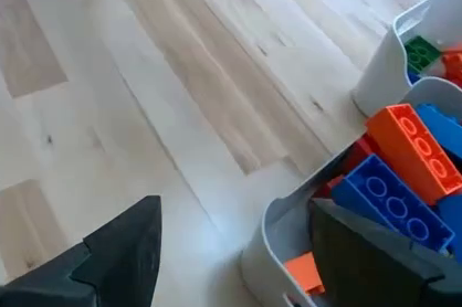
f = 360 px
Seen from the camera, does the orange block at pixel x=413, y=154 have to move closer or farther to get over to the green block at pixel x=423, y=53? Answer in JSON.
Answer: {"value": "farther"}
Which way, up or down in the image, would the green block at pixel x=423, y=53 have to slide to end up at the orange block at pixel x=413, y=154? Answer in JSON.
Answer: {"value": "down"}
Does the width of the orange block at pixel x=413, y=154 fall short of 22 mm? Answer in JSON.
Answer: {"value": false}
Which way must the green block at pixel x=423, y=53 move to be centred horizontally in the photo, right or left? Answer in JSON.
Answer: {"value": "left"}
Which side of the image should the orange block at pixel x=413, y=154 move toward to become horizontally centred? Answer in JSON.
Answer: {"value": "left"}
